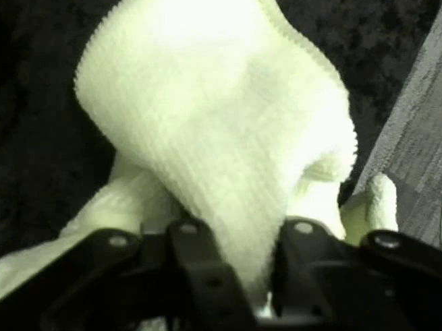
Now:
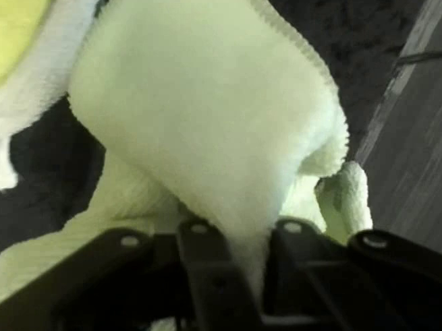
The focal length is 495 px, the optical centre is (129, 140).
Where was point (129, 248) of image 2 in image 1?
on the gripper
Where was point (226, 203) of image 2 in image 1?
moved
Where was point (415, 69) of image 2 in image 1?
hidden
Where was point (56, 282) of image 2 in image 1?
on the gripper
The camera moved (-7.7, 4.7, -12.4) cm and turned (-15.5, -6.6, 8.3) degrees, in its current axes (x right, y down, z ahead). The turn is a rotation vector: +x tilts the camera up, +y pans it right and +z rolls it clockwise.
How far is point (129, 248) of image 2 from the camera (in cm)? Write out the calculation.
Same point in image 1: it moves with the camera, so can't triangulate
Estimated depth: about 11.7 cm
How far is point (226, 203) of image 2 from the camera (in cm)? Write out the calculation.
Same point in image 1: it moved, so can't triangulate
Estimated depth: about 13.1 cm
